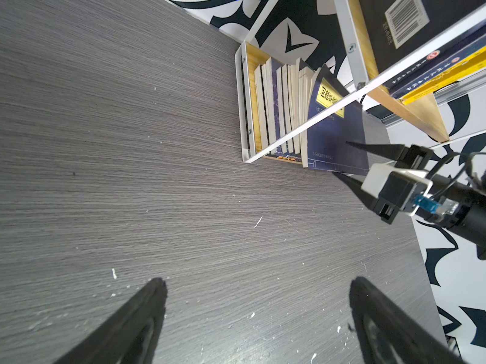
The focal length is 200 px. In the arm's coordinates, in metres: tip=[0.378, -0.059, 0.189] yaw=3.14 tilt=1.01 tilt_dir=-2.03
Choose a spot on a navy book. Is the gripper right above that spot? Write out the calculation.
Navy book: at (333, 139)
Going straight down, the gripper lands at: (164, 277)
Offset right in the image: about 0.203 m
Offset up in the image: about 0.185 m
Image right, in the arm's axes = (cos(yaw), sin(yaw)) = (cos(3.14), sin(3.14)) = (-1.000, 0.002)
Image up, in the arm's axes = (-sin(yaw), cos(yaw)) = (-0.002, -1.000)
Move = offset right * image right + offset up * image up = 0.203 * (-1.000, 0.002) + 0.185 * (-0.002, -1.000) = (-0.203, -0.185) m
Goal = tip + move = (0.378, -0.059) + (-0.203, -0.185) = (0.175, -0.244) m
Distance to move = sqrt((-0.203)^2 + (-0.185)^2) = 0.275 m
Lined up (within 0.02 m)? 0.275 >= 0.02, so no
